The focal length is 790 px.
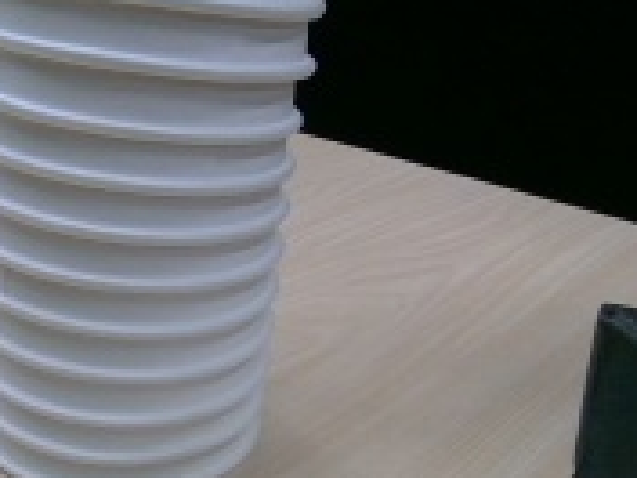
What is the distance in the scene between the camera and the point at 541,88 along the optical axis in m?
0.740

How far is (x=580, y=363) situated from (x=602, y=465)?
23.7 centimetres

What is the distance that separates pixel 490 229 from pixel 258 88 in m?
0.341

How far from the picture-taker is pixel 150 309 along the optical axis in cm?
17.9

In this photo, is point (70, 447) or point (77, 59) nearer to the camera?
point (77, 59)

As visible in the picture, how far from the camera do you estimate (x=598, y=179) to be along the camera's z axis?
72.7 cm

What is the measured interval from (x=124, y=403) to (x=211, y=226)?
1.93 inches

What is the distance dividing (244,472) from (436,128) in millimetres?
619

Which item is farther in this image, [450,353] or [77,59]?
[450,353]

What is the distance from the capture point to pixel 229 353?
0.199 meters

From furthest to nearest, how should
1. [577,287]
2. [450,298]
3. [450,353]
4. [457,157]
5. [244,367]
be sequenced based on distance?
1. [457,157]
2. [577,287]
3. [450,298]
4. [450,353]
5. [244,367]

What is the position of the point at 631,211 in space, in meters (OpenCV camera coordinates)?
(0.263, -0.021, 0.717)

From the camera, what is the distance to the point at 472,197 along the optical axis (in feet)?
1.857

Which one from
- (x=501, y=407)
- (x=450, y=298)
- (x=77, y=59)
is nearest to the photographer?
(x=77, y=59)

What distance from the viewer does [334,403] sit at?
0.261 metres

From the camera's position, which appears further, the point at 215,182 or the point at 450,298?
the point at 450,298

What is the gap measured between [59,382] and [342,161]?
444 mm

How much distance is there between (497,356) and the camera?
32.0cm

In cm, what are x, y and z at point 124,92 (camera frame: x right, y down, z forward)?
(-4.1, -3.1, 16.5)

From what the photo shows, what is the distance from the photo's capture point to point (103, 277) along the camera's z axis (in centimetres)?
17.5

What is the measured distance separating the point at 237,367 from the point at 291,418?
0.163 feet

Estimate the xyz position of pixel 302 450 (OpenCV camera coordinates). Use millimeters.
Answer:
(-5, 63, 231)

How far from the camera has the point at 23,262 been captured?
6.95 inches
